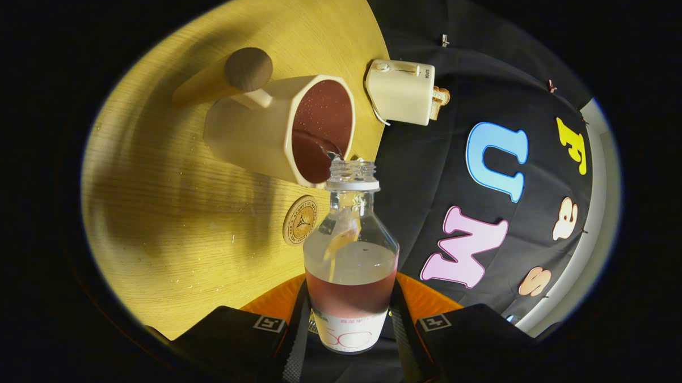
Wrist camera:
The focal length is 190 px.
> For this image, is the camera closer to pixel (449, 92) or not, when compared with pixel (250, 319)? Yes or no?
no
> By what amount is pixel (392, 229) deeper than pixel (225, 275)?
50.9cm
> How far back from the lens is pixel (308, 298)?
10.7cm
